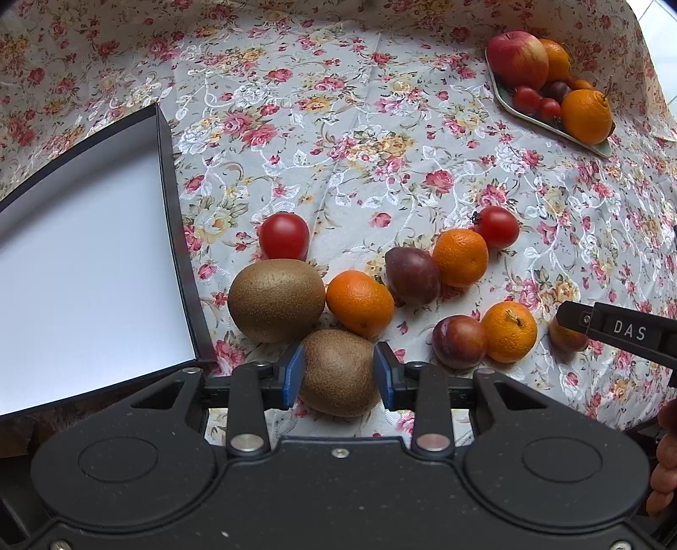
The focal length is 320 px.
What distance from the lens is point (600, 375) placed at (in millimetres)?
201

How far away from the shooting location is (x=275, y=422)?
0.168 metres

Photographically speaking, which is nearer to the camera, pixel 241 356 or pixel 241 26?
pixel 241 356

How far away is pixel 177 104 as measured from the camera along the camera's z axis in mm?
251

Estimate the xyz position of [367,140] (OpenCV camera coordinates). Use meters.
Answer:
(0.021, -0.112, 0.246)

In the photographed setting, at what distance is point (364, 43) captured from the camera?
0.289m

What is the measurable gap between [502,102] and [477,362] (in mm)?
266

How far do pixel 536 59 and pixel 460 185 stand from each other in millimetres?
189

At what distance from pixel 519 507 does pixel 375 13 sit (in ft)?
1.427

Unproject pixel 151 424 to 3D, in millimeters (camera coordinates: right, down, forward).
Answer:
(-43, 34, 57)

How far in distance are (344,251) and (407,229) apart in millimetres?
49

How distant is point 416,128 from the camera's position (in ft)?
0.831

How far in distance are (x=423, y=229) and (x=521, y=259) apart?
0.282 ft

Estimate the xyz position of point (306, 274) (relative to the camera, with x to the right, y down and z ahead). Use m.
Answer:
(-0.019, -0.001, 0.172)

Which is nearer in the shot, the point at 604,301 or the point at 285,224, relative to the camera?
the point at 285,224

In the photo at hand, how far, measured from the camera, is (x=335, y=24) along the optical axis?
0.955ft

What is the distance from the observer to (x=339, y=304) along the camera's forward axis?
0.175 metres

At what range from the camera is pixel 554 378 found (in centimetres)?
19.0

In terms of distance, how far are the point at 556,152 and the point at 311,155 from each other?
0.851 ft

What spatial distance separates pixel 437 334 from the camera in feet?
0.618

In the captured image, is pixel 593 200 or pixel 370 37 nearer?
pixel 593 200

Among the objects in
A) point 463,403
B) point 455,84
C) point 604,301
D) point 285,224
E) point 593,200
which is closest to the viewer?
point 463,403

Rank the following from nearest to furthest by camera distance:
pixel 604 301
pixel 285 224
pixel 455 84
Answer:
pixel 285 224 → pixel 604 301 → pixel 455 84
